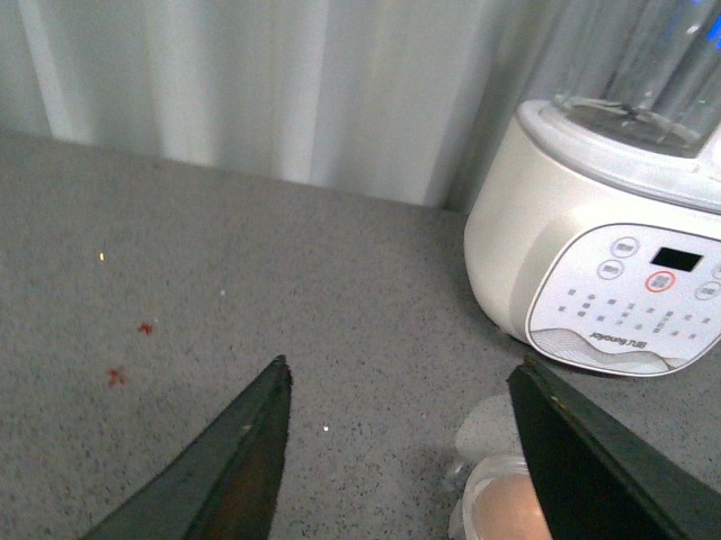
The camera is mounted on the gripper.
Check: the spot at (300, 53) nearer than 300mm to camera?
No
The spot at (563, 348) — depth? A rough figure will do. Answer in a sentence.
I'd estimate 354mm.
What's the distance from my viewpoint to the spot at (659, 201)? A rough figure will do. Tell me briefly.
Around 295mm.
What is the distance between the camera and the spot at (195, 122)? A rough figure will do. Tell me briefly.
Around 541mm.
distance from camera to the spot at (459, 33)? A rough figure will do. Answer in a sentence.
Its depth is about 474mm.
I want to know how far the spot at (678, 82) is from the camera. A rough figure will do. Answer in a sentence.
The spot at (678, 82) sits about 356mm away.
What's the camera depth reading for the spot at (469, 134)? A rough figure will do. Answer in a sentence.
The depth is 538mm.
